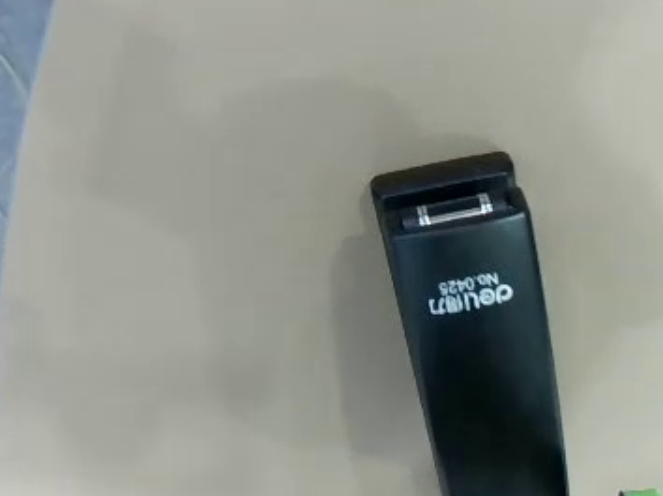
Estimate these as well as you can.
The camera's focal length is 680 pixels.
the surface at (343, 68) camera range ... 14.7 centimeters
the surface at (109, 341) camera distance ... 18.1 centimeters
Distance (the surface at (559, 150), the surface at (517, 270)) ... 4.5 centimeters
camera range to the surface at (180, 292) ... 17.3 centimeters
